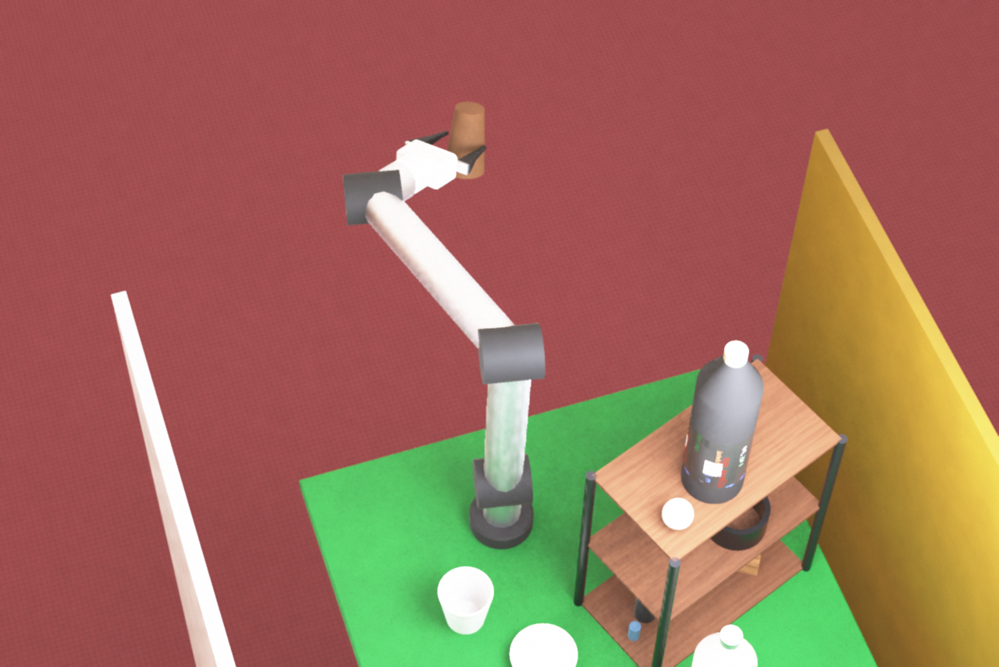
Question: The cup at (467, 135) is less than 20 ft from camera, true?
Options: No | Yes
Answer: Yes

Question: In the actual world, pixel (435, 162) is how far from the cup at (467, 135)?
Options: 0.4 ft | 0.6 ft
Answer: 0.4 ft

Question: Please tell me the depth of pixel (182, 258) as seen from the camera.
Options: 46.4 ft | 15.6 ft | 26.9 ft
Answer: 15.6 ft

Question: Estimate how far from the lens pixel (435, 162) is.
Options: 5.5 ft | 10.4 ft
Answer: 10.4 ft

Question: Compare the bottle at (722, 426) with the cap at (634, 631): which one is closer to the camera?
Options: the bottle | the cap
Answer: the bottle

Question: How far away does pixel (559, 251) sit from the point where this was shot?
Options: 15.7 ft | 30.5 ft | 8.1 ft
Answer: 15.7 ft

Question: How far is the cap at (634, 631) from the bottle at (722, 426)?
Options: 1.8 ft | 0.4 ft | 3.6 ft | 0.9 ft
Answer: 1.8 ft

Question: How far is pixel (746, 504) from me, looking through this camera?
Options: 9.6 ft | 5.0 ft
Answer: 9.6 ft

